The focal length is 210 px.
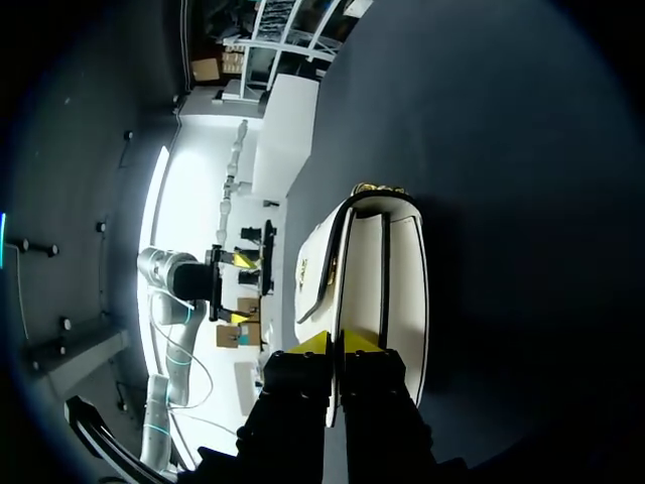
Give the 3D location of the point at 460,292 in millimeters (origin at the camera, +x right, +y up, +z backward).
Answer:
(79, -27, -115)

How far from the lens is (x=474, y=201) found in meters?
0.109

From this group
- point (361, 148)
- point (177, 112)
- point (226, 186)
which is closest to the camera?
point (361, 148)

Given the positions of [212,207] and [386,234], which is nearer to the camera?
[386,234]

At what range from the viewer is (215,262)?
0.341 m

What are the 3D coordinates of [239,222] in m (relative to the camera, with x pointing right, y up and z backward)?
(-1.361, 0.401, -2.856)

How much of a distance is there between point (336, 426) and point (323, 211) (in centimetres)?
36.4

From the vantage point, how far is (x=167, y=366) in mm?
457

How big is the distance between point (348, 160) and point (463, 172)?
20.4cm

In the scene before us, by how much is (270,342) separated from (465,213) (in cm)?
232.9

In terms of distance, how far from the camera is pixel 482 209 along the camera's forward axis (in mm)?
103

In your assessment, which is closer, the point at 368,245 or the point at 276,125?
the point at 368,245

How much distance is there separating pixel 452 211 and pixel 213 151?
3558 mm

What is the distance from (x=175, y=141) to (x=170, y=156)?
0.306 metres

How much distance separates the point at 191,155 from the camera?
2568 mm

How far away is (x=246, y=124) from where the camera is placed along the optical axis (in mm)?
2046

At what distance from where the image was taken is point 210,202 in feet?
8.612

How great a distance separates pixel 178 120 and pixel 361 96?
3.933 metres

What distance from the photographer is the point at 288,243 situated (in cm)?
66.9

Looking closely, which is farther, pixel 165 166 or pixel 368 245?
pixel 165 166

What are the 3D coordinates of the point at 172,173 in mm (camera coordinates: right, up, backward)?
(-2479, 1175, -2445)

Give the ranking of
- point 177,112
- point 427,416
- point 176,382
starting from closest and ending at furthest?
point 427,416, point 176,382, point 177,112

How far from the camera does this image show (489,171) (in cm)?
9.7
